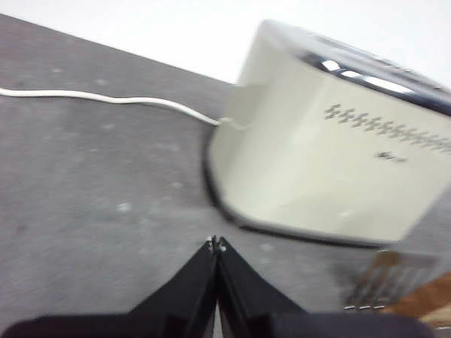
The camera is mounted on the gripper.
How far are you from the bread at [428, 297]? Measure from the fingertips. (Unit: inches) Answer in JSON.
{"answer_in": 8}
What is the remaining forward travel for the fingers to reach the toaster at [309, 165]? (Unit: inches) Answer in JSON.
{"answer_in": 7}
Is the toaster at [309, 165] left or right of the robot hand? Answer in JSON.
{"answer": "right"}
